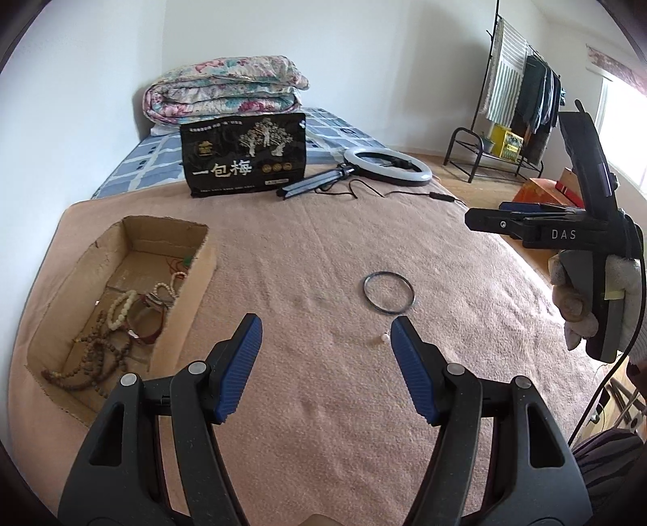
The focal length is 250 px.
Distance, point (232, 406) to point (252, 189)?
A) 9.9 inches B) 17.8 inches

B) 17.8 inches

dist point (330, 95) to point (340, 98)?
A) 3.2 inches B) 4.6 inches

A) 3.2 inches

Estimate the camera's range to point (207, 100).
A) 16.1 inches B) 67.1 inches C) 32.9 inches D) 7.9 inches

C) 32.9 inches

